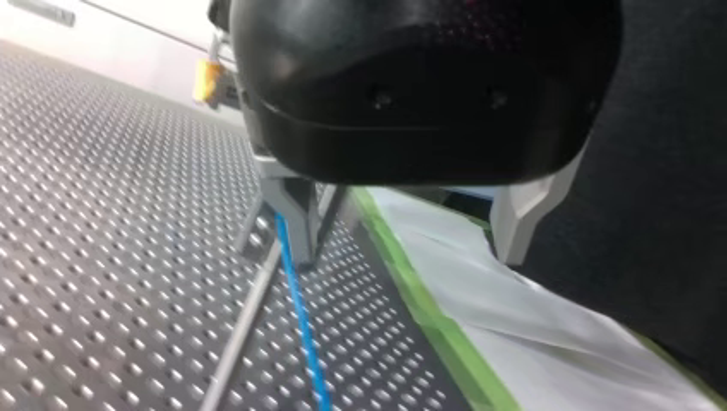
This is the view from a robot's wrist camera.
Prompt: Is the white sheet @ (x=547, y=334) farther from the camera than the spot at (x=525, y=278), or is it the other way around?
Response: The spot at (x=525, y=278) is the farther one.

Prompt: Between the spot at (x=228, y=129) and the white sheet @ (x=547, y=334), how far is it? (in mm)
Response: My estimate is 517mm.

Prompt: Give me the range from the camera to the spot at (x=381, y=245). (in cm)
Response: 59.1cm.

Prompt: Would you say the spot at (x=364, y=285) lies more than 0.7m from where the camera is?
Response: no

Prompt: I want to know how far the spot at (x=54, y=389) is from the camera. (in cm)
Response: That's 23.2cm.

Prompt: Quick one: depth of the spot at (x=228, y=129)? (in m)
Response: 0.767m or so.

